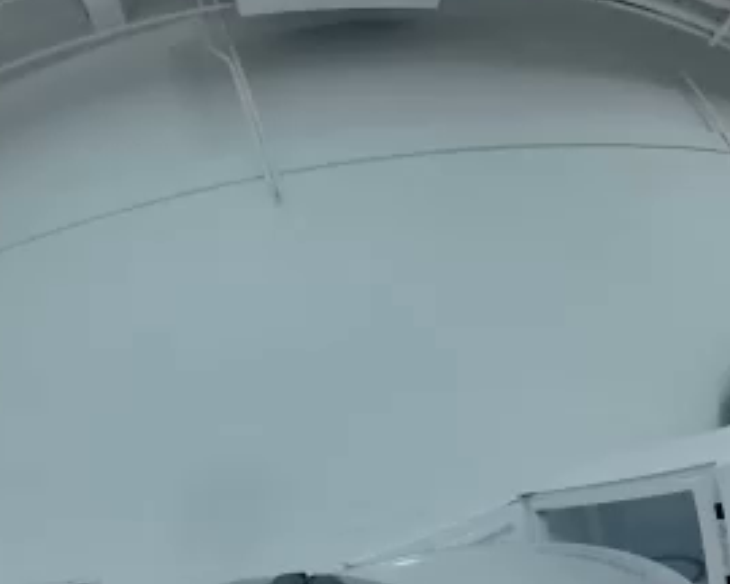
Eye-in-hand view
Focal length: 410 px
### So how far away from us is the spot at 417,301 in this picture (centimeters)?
129 centimeters

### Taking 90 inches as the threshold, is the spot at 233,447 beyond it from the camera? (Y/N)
N

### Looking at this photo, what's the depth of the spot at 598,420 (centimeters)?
124 centimeters

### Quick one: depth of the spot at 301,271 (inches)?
50 inches

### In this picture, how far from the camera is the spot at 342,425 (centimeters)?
109 centimeters

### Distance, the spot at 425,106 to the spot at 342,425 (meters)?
1.32 meters

